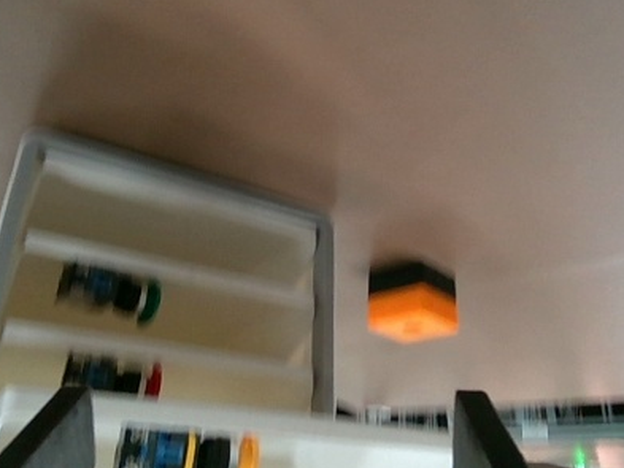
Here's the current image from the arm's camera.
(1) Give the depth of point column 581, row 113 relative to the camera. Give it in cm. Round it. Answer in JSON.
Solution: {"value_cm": 43}
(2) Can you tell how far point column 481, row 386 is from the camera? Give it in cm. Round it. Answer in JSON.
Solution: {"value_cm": 126}
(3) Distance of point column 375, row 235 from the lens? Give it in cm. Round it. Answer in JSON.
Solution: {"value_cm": 64}
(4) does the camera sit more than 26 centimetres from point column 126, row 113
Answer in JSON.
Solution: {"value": true}
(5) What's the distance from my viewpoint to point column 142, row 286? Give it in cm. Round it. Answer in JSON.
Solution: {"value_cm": 52}
